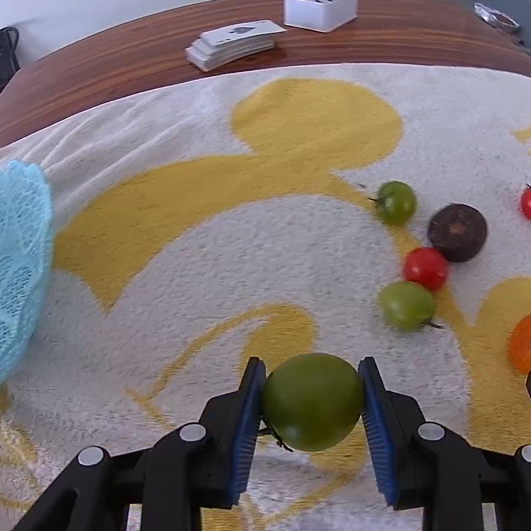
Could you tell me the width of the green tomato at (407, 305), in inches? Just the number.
1.2
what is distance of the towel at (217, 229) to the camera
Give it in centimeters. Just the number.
22.6
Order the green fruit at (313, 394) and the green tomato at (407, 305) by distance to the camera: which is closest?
green fruit
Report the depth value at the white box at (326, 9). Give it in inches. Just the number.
14.0
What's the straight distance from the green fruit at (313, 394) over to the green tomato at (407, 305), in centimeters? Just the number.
9.9
